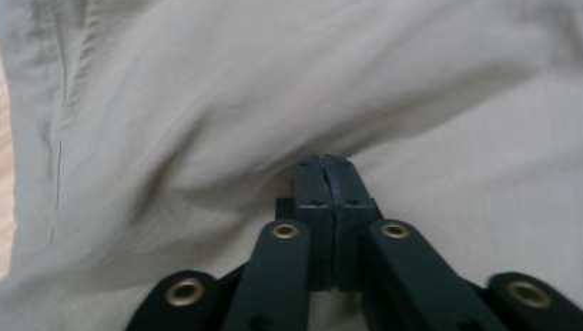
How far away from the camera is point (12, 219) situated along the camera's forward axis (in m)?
0.14

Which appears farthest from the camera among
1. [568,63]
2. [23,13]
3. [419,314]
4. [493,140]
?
[23,13]

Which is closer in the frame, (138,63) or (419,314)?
(419,314)

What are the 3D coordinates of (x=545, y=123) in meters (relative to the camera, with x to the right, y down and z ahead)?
(0.107, -0.018, 0.129)

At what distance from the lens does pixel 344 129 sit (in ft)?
0.36

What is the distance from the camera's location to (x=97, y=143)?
0.484 ft

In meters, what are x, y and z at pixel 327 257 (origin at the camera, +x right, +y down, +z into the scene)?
(0.009, 0.024, 0.080)

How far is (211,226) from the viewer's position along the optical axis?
10.8 cm

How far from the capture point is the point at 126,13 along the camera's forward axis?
167mm

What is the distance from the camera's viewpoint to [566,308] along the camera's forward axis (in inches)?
2.12

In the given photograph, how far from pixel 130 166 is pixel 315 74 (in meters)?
0.09

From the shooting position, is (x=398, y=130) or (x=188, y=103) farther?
(x=188, y=103)

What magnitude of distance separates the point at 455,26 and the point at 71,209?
0.625 feet

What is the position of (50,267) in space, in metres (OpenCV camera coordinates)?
(-0.084, 0.036, 0.107)

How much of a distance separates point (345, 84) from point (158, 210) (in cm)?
8.1

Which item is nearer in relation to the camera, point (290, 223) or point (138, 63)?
point (290, 223)

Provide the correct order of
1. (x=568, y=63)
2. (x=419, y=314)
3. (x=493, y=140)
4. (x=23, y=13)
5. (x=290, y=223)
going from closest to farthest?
(x=419, y=314)
(x=290, y=223)
(x=493, y=140)
(x=568, y=63)
(x=23, y=13)

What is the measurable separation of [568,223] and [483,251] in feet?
0.09

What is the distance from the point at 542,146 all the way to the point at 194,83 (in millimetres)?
140

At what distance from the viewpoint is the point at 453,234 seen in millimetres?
97

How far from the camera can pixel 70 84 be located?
0.16 meters

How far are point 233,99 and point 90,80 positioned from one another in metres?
0.10

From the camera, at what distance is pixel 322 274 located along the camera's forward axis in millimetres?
80
